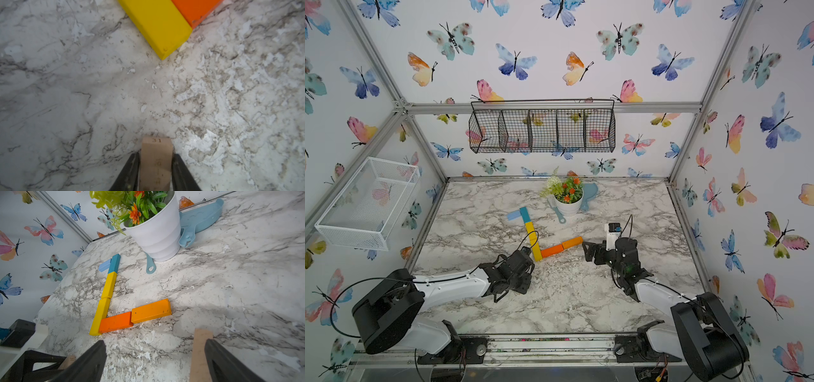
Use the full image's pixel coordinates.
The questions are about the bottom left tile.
> Report the depth value at the tabletop at 230,289.
about 18.4 cm
> Find the distance between the yellow block at 108,287 and the camera.
about 32.9 cm
> What's the z-distance of the spot at pixel 107,263 from the camera?
about 40.8 cm
> Is the camera closer to the spot at pixel 258,299 than to the spot at pixel 27,207? (Y/N)
Y
> Depth ordering question: the spot at pixel 277,230 in front of the spot at pixel 26,331 relative to the camera? (Y/N)
N
> What is the distance between the camera and the spot at pixel 225,283?
about 19.4 cm
